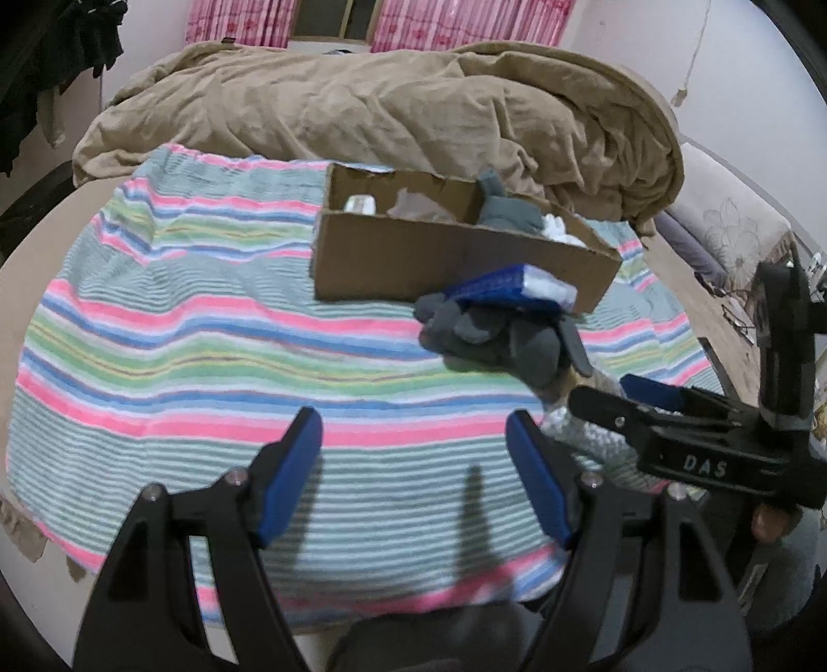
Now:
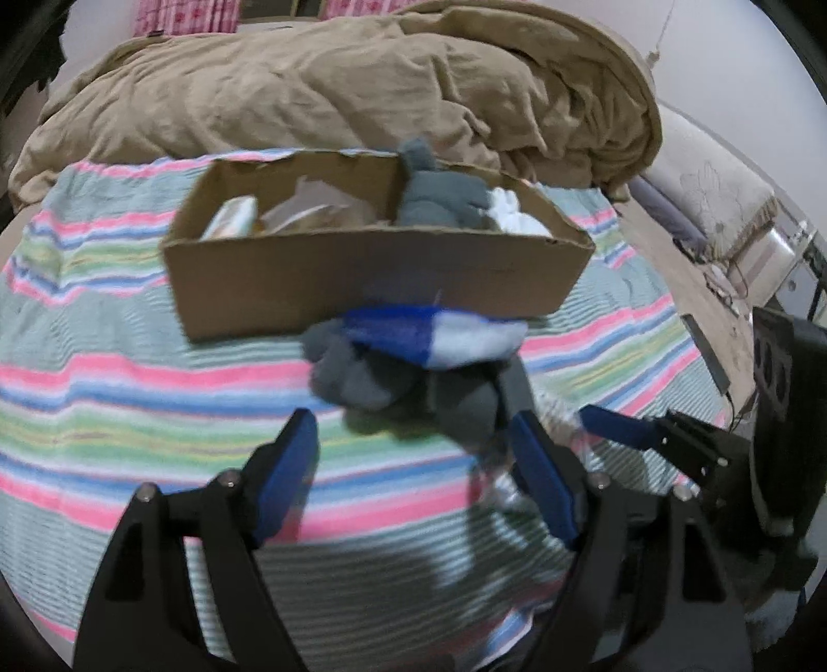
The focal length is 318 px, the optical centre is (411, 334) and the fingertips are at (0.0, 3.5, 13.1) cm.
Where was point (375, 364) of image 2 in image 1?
[477, 317]
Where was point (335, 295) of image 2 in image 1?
[436, 277]
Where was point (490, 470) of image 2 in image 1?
[549, 411]
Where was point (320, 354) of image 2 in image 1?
[428, 316]
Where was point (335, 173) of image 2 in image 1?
[430, 189]
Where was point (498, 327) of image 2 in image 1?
[561, 283]
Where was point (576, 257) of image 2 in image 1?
[609, 267]
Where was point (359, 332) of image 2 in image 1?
[463, 294]
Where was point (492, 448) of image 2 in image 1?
[550, 394]
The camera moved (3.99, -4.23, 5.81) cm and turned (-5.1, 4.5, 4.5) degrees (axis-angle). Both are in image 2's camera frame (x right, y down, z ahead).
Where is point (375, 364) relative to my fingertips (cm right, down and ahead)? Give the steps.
In image 1: (477, 317)
Lens distortion: small
Corrected for the turn = (477, 317) rotated by (5.1, -4.5, -4.5) degrees = (449, 285)
Shift in y = 285 - 364 = -79 px
Pixels from centre = 285 - 334 = -49 px
Depth = (focal length * move down - pixels from centre * move ahead) / shift = (318 * (-4.23) - (-49) * 5.81) / (-79) = (-1345.14 - (-284.69)) / (-79) = -1060.45 / (-79) = 13.4 cm
Right of the camera = (x - centre x) * depth / focal length = (375 - 411) * 13.4 / 318 = -1.5 cm
Down from the camera = (y - centre y) * depth / focal length = (364 - 334) * 13.4 / 318 = 1.3 cm
Offset = (right, down, depth) - fingertips = (-1.5, 1.3, 13.4) - (0.0, 3.5, 13.1) = (-1.5, -2.2, 0.3) cm
Is that point where the fingertips would close? no
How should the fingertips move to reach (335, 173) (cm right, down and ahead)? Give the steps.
In image 1: (430, 189)
Lens distortion: too large to triangulate
Depth ~ 21.4 cm
Right of the camera ~ -5.8 cm
Down from the camera ~ -12.2 cm
Offset = (right, down, depth) - fingertips = (-5.8, -12.2, 21.4) - (0.0, 3.5, 13.1) = (-5.8, -15.7, 8.3) cm
Is that point where the fingertips would close? no
